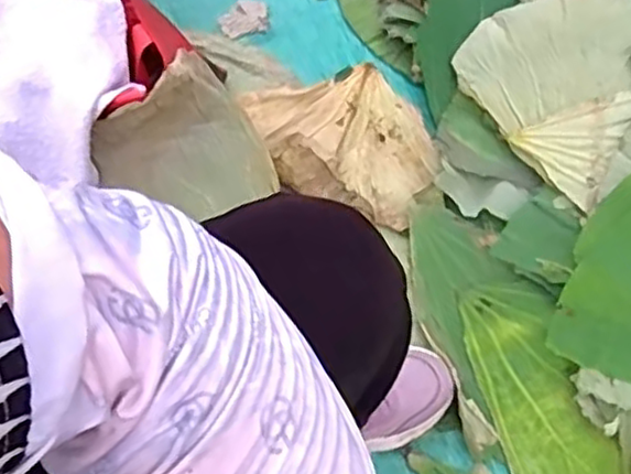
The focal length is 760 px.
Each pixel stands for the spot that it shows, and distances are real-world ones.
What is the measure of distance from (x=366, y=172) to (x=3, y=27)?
40.6cm

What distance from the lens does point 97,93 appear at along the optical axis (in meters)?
0.654

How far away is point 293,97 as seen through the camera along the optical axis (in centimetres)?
89.0

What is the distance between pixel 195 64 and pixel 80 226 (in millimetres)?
509

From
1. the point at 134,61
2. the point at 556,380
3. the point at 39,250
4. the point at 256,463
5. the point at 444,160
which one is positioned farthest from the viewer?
the point at 444,160

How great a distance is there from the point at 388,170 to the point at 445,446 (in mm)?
304

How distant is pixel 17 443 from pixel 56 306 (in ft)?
0.132

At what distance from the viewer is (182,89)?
67.7 cm

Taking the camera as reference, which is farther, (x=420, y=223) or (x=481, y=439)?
(x=420, y=223)

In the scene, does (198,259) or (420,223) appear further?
(420,223)

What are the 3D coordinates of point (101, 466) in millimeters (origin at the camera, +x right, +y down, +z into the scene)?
(-76, 81, 280)

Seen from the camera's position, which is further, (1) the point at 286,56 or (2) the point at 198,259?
(1) the point at 286,56

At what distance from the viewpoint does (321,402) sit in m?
0.290

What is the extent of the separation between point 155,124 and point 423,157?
0.321 meters

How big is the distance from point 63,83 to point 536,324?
1.669 ft

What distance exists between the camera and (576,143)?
0.785 m

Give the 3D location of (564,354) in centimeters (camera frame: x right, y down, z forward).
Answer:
(23.6, 11.0, 72.4)

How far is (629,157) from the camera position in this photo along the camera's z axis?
0.758 m

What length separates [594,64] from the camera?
0.786m

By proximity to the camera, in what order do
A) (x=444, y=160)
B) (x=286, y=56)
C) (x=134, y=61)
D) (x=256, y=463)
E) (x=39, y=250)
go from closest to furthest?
(x=39, y=250)
(x=256, y=463)
(x=134, y=61)
(x=444, y=160)
(x=286, y=56)

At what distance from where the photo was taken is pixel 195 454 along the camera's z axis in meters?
0.270

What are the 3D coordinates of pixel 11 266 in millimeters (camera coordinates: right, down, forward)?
(-82, 8, 208)

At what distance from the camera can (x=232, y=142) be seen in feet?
2.460
